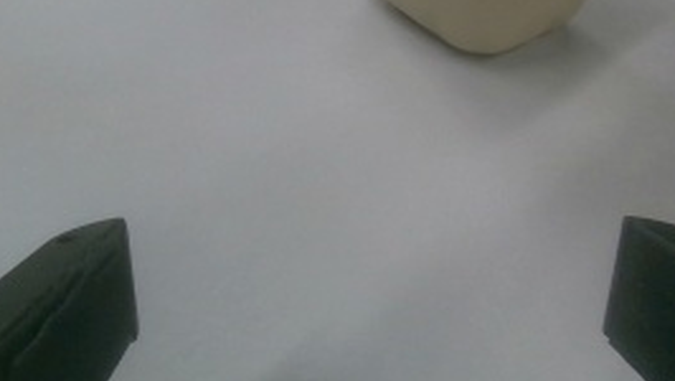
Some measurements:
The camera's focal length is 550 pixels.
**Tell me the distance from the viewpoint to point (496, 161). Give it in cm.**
20.3 centimetres

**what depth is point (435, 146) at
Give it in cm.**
20.5 centimetres

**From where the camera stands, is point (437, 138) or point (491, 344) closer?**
point (491, 344)

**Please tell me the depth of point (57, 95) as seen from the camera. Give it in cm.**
20.1 centimetres

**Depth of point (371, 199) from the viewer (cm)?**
18.4 centimetres

